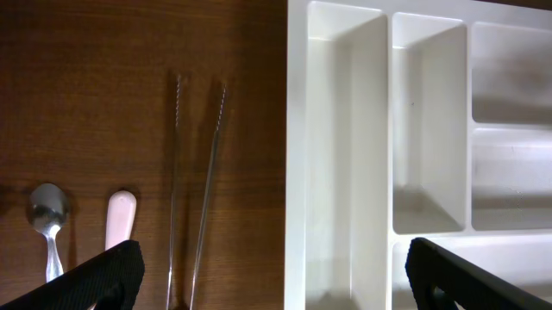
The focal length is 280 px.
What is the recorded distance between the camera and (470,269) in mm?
69

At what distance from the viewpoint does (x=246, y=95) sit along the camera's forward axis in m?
0.268

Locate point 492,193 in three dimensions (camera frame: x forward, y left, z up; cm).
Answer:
(31.6, -24.7, -4.2)

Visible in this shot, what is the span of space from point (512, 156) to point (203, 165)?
1.141ft

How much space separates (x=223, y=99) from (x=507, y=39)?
29.5 cm

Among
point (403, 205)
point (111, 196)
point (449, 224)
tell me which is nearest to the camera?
point (111, 196)

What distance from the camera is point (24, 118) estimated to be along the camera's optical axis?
0.764 ft

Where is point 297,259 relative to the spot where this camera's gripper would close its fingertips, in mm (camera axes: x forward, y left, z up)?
(126, -17, -48)

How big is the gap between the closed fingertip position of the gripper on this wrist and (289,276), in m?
0.139

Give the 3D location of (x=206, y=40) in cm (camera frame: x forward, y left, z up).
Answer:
(26.2, 6.6, 10.8)

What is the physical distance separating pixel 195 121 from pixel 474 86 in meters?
0.306

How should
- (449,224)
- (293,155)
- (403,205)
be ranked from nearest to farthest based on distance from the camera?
(293,155), (449,224), (403,205)

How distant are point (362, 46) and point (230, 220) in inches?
8.25

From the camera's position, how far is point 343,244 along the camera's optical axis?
0.282 meters

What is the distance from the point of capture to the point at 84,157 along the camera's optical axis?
24.1 centimetres

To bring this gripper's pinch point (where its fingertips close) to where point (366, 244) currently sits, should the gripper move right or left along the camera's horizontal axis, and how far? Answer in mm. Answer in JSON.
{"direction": "right", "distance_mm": 87}

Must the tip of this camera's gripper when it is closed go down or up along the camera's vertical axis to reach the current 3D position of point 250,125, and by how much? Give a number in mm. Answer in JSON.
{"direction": "up", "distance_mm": 63}

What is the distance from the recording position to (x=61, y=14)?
240 millimetres

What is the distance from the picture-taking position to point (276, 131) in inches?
10.71

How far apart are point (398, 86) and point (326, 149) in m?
0.105

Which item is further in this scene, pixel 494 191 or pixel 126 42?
pixel 494 191

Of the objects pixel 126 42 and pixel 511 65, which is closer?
pixel 126 42

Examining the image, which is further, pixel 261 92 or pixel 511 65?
pixel 511 65

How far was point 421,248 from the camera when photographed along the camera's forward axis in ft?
0.286

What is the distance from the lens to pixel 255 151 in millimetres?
268

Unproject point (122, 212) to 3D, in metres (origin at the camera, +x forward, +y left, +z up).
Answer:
(0.241, 0.133, -0.049)

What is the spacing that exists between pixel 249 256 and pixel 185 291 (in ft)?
0.215
